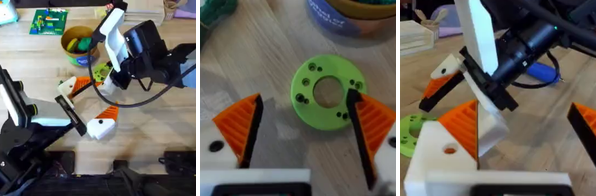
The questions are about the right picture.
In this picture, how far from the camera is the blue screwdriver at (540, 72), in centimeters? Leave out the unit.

59.7

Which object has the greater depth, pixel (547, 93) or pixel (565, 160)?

pixel (547, 93)

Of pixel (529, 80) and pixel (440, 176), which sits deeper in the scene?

pixel (529, 80)

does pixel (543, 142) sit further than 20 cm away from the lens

yes

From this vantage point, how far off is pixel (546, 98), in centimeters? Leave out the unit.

54.7

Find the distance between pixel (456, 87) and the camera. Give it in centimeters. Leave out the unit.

48.7

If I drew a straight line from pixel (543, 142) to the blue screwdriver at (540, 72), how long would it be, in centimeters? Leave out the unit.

24.6

